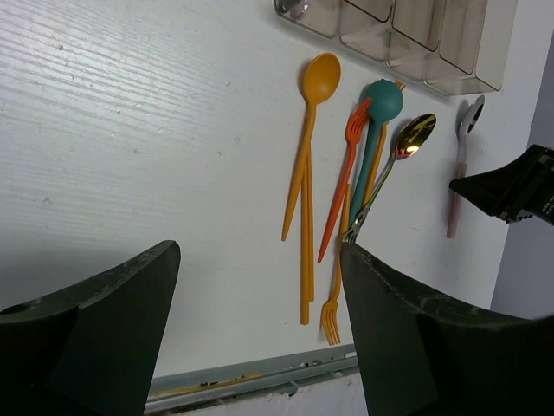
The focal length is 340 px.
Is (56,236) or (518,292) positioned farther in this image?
(518,292)

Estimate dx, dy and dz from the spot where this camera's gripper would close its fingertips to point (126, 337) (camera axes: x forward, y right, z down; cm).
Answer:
(-5.1, -3.7, 2.0)

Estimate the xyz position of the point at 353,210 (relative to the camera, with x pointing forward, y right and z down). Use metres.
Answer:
(0.377, 0.092, -0.001)

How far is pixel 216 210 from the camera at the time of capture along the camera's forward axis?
0.28 m

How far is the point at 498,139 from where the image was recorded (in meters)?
0.58

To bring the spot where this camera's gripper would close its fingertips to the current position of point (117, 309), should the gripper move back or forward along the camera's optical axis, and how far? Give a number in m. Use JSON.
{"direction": "back", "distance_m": 0.056}

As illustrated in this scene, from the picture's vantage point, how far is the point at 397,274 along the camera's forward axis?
0.10 m

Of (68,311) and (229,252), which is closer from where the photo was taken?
(68,311)

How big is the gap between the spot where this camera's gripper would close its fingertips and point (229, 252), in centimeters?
15.1

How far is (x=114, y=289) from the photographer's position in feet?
0.30

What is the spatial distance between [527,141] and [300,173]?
2.220ft

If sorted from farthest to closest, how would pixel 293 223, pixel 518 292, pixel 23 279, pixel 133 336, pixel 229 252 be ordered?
1. pixel 518 292
2. pixel 293 223
3. pixel 229 252
4. pixel 23 279
5. pixel 133 336

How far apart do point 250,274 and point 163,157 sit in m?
0.13

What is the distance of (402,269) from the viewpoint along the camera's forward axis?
466 mm

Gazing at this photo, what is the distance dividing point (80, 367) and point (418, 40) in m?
0.37

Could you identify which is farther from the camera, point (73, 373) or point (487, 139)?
point (487, 139)

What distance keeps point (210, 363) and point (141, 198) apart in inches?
6.41

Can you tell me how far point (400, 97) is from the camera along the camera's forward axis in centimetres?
35.5

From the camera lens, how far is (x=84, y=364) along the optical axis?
0.08 meters

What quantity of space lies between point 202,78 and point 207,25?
0.04 meters

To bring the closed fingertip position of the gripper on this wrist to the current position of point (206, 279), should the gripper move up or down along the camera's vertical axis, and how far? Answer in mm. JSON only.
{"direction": "down", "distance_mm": 41}

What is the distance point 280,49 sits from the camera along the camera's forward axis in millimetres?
293

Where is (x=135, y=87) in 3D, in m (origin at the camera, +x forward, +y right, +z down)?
(0.230, -0.092, -0.084)

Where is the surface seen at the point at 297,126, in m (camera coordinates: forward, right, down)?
(0.317, 0.025, -0.078)

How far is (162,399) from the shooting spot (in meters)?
0.28

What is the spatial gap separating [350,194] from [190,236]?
0.607ft

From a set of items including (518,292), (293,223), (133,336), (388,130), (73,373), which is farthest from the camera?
(518,292)
